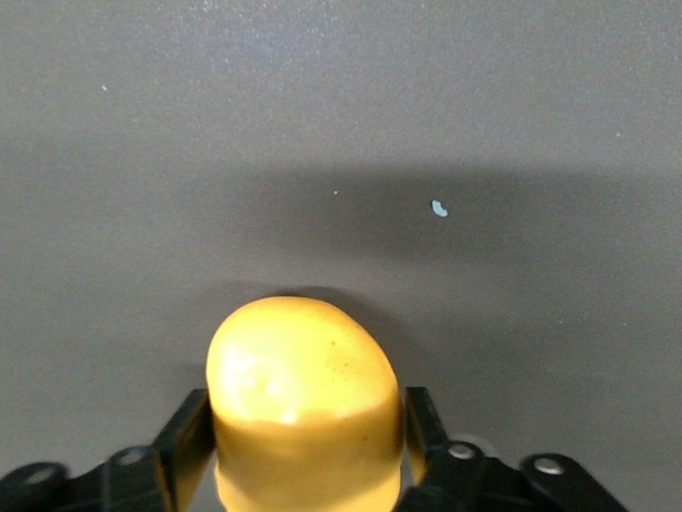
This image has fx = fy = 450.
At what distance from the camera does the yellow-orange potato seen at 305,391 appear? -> The depth is 130 millimeters.
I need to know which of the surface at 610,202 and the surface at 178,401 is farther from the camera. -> That would be the surface at 178,401.
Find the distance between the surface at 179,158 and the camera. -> It's about 152 millimeters away.
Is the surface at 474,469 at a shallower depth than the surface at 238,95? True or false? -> True
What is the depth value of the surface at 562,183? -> The depth is 149 millimeters.
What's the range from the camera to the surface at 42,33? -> 142 millimeters, roughly.
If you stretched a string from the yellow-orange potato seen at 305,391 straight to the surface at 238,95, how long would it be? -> About 94 millimeters apart.
